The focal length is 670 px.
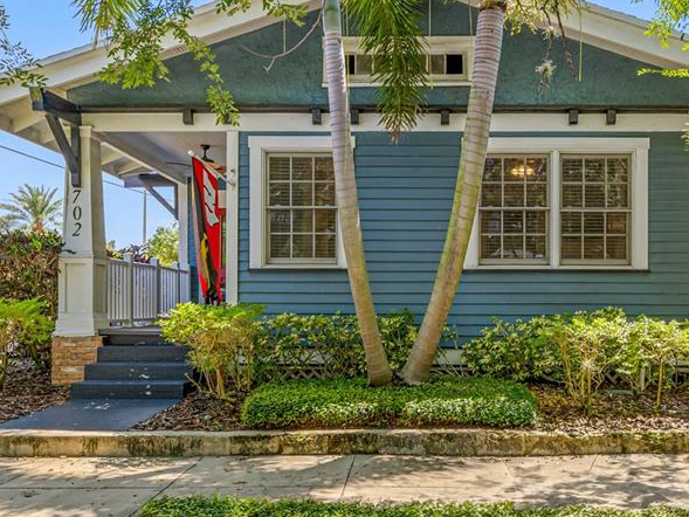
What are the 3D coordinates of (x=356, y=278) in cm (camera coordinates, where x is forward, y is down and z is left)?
(677, 20, -12)

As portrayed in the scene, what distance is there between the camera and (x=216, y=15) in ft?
26.4

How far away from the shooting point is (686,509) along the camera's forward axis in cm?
418

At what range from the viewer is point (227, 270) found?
8604 millimetres

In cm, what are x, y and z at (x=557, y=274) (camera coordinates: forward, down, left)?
(843, 19, -268)

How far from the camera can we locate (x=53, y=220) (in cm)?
2623

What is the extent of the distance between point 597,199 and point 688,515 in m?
5.27

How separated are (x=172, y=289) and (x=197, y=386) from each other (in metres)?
4.06

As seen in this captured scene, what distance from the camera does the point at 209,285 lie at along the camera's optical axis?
980 cm

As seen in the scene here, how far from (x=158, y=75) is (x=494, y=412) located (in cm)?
561

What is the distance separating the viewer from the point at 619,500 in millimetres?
4648

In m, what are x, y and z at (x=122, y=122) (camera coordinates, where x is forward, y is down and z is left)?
(8.54, -1.75, 2.83)

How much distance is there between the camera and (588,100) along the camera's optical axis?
8.31 meters

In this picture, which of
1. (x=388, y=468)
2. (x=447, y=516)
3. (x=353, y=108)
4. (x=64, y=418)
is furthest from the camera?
(x=353, y=108)

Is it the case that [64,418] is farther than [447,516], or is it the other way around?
[64,418]

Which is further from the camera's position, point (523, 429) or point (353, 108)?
point (353, 108)

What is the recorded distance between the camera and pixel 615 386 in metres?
7.97

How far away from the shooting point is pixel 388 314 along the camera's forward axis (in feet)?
27.2

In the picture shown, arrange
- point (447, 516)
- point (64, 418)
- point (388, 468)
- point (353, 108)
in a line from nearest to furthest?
point (447, 516)
point (388, 468)
point (64, 418)
point (353, 108)

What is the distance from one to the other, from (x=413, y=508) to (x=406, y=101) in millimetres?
4578

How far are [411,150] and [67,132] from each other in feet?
14.5

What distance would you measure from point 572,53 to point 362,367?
4781 millimetres

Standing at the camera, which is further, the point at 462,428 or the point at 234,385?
the point at 234,385
